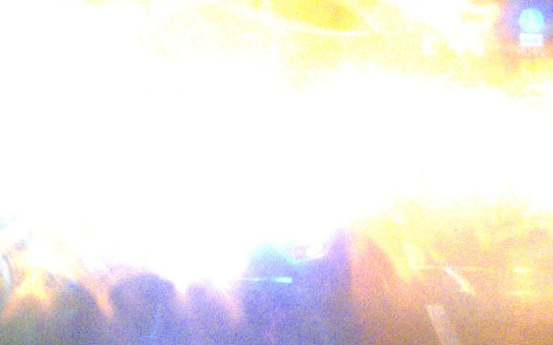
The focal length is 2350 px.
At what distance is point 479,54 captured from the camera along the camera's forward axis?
61770mm

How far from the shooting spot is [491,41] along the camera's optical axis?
2431 inches

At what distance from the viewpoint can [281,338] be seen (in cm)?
1434

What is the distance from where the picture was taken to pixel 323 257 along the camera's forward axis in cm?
1440

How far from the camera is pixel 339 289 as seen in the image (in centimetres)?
1444

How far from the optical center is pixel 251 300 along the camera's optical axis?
14.4 metres

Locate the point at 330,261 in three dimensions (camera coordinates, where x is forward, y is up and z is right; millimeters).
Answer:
(14476, -545, 333)

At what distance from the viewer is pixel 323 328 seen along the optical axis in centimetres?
1443

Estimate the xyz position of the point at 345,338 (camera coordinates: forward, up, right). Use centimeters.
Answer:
(1438, -101, 42)

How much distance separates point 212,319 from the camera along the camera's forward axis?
565 inches

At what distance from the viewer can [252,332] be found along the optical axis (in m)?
14.4
